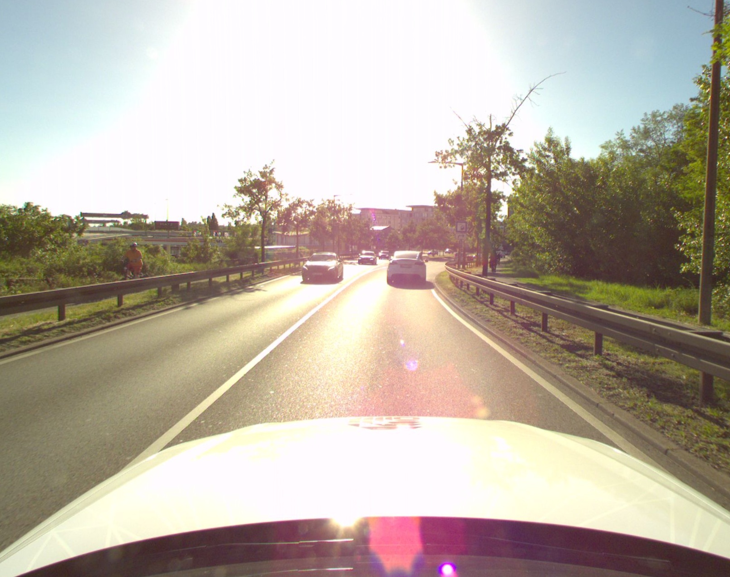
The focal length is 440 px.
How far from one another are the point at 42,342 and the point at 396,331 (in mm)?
6051

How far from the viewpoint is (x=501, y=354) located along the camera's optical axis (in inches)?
261

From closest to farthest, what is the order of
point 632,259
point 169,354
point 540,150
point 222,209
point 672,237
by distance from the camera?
1. point 169,354
2. point 672,237
3. point 632,259
4. point 540,150
5. point 222,209

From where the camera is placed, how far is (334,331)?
8.76 m

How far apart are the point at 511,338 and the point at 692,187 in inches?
862

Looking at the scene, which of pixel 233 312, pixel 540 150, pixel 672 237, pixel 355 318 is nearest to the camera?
pixel 355 318

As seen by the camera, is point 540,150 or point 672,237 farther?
point 540,150

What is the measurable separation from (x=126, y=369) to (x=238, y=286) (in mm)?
12502

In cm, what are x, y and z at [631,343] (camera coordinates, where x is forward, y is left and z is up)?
(468, -285, -57)

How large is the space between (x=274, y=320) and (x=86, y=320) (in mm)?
3667

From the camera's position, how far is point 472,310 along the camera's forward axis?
10.9 metres

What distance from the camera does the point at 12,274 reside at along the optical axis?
42.8 ft

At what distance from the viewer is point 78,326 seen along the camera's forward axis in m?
8.58

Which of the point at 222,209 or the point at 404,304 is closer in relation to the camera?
the point at 404,304

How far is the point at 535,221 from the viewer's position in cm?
2389

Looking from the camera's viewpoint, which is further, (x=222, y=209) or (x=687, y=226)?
(x=222, y=209)

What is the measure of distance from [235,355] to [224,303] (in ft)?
22.2

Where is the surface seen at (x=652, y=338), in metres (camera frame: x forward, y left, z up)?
(4.40, -2.90, -0.49)

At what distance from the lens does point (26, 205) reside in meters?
18.9

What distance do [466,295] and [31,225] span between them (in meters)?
15.1

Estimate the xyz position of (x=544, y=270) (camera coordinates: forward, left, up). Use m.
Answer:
(23.49, -9.72, 1.00)

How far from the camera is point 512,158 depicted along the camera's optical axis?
1346cm

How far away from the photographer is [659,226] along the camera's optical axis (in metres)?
15.4
